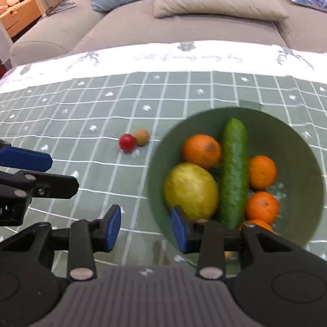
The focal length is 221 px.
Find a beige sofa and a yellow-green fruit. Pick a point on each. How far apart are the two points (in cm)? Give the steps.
Beige sofa: pixel (179, 27), depth ~ 58.3 cm
Yellow-green fruit: pixel (191, 188), depth ~ 22.7 cm
Offset in the image plane ~ 43.3 cm
Depth offset = 58.3 - 22.7 = 35.6 cm
Total distance = sqrt(offset in the image plane**2 + depth offset**2) = sqrt(43.3**2 + 35.6**2) = 56.1 cm
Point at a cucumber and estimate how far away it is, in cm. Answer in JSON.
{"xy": [234, 174], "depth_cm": 24.0}
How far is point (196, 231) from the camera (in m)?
0.095
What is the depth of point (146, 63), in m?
0.499
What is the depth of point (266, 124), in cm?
24.8
